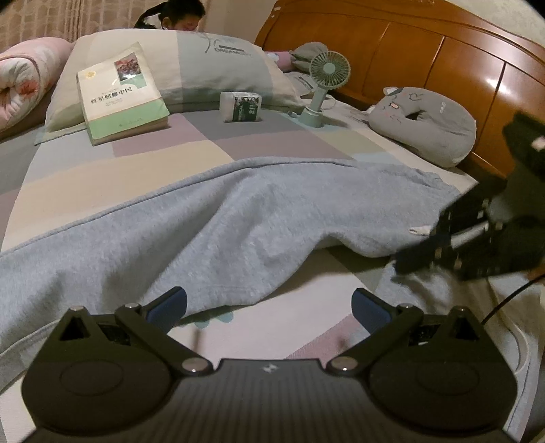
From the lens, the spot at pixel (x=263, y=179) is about 33.6 centimetres away.
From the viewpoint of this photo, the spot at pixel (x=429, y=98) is 61.8 centimetres away.
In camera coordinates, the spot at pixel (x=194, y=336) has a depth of 16.8 centimetres.
